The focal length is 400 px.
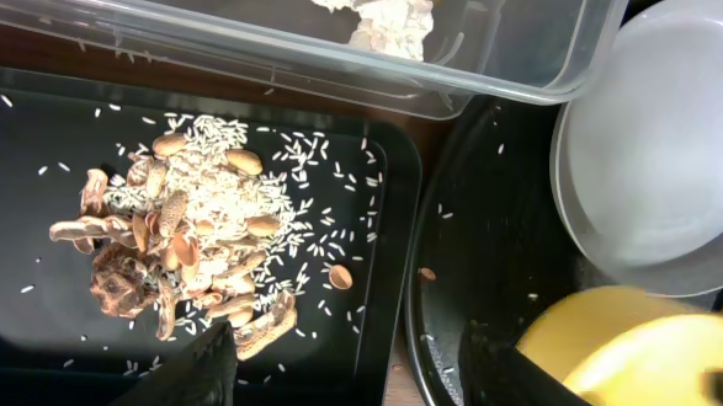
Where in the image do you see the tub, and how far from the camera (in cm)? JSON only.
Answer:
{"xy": [510, 57], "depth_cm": 20.5}

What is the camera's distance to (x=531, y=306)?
0.274 metres

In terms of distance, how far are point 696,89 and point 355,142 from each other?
0.225m

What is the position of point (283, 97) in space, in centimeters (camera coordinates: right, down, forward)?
(-4.5, -6.1, 22.8)

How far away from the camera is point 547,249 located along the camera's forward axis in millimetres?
268

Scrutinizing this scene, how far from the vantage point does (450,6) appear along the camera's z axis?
0.231m

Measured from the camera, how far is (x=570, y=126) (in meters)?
0.252

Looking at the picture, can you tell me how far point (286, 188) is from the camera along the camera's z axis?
0.237 meters

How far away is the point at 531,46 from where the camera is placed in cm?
18.4

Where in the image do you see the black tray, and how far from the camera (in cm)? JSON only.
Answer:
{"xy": [30, 335], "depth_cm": 23.0}

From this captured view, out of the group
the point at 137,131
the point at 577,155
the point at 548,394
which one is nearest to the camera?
the point at 548,394

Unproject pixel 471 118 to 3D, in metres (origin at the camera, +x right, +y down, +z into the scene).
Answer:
(0.066, -0.051, 0.242)

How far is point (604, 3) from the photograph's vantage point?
0.471 ft

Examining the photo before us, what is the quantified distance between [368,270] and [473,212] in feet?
0.249

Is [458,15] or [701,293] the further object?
[701,293]

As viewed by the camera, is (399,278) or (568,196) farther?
(568,196)

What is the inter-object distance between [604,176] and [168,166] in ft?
0.890

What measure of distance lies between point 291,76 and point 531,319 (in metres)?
0.222

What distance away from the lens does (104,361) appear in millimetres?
239
